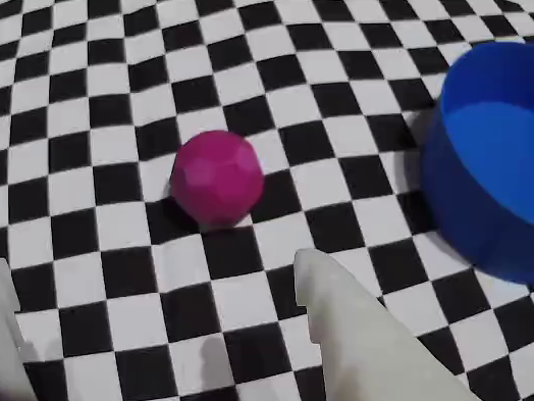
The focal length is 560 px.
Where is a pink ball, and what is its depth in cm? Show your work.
Position in the image: (218, 179)
Edges: (187, 212), (246, 141)
Size in pixels = √((246 − 187)² + (212 − 141)²) = 92 px
True size ≈ 3.3 cm
Distance = focal length × true size ÷ size in pixels = 560 × 3.3 ÷ 92 = 20.1 cm
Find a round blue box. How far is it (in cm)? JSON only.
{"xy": [478, 149], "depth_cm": 23.6}
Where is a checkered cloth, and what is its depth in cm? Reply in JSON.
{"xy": [37, 122], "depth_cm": 24.4}
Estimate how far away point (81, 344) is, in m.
0.19
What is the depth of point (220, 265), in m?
0.20
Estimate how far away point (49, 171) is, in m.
0.23
